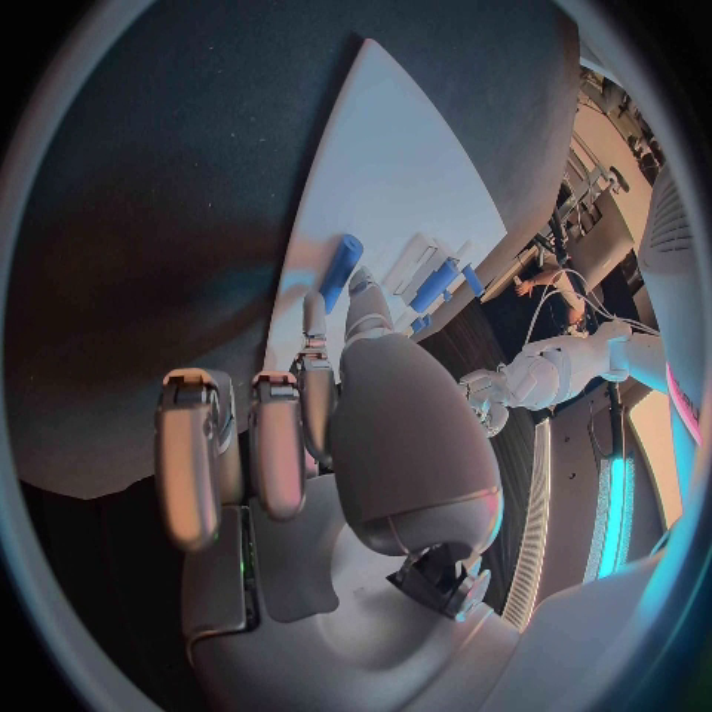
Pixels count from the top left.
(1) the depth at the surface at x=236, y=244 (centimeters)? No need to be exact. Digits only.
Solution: 8
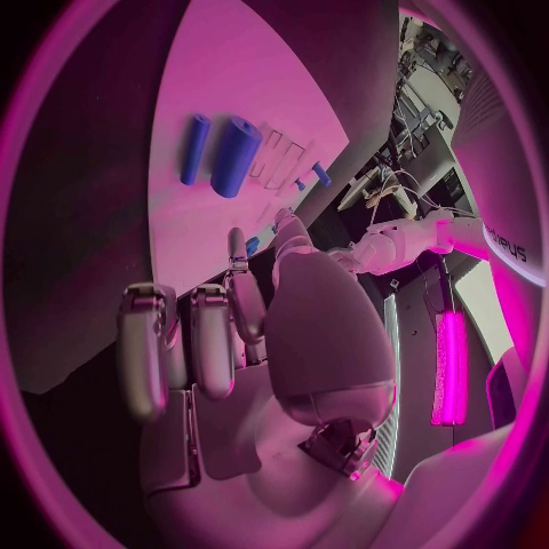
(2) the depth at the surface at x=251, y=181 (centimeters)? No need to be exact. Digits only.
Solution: 21
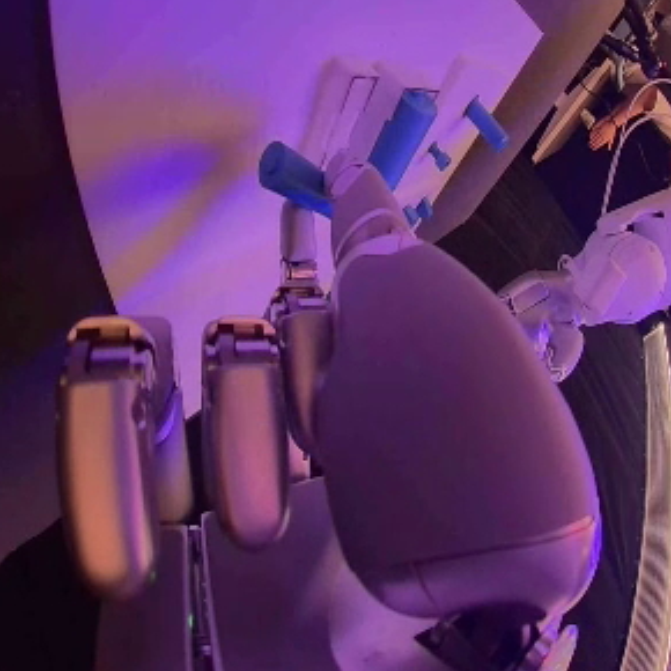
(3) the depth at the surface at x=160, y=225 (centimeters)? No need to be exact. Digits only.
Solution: 13
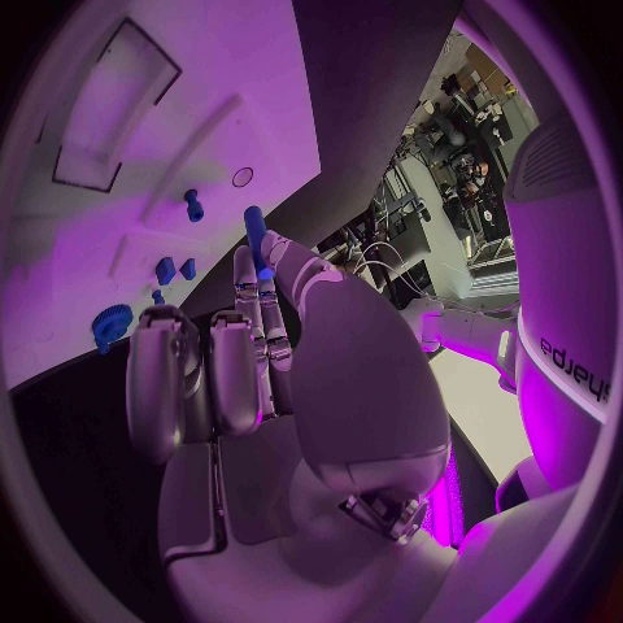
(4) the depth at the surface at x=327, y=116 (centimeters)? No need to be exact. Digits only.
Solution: 14
